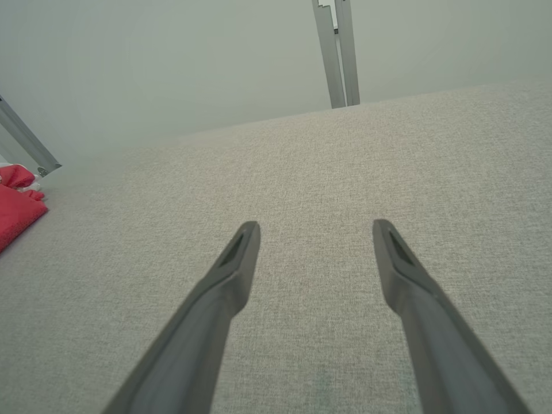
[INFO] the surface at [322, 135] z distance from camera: 14 inches
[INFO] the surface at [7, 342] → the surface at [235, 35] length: 27 inches
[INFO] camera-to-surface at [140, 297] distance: 10 inches
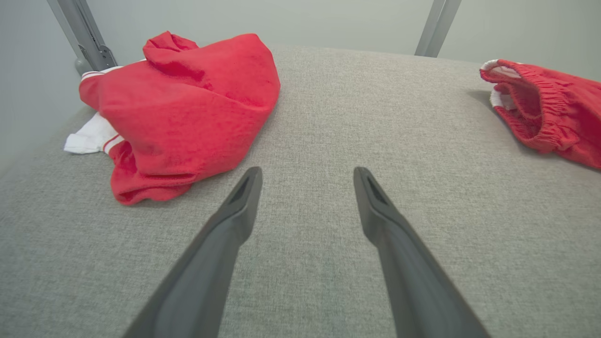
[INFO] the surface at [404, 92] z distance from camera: 11 inches
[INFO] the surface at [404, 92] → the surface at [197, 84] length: 9 inches
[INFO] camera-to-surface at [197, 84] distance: 8 inches
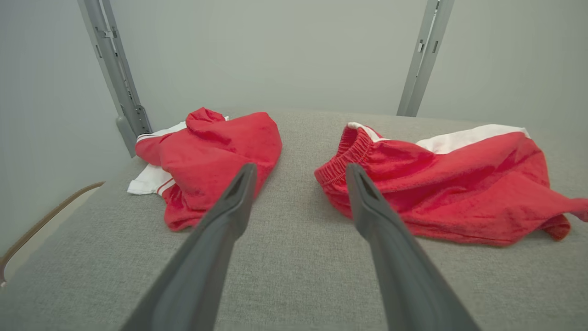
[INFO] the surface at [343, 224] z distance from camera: 9 inches
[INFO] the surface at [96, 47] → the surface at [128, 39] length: 5 inches
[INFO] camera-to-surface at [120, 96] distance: 29 inches
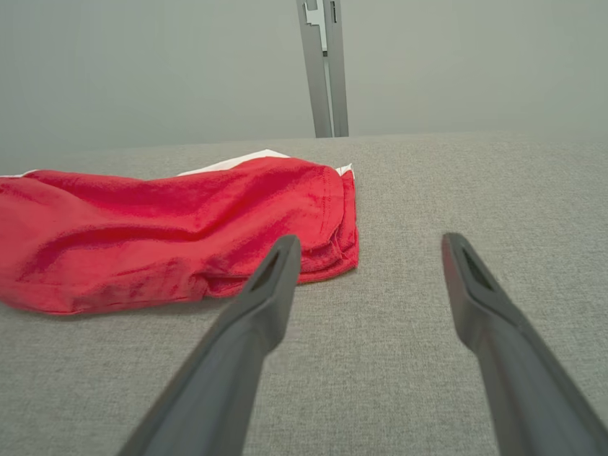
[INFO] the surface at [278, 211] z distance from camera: 11 inches
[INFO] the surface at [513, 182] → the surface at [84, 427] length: 14 inches
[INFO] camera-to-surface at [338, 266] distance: 10 inches
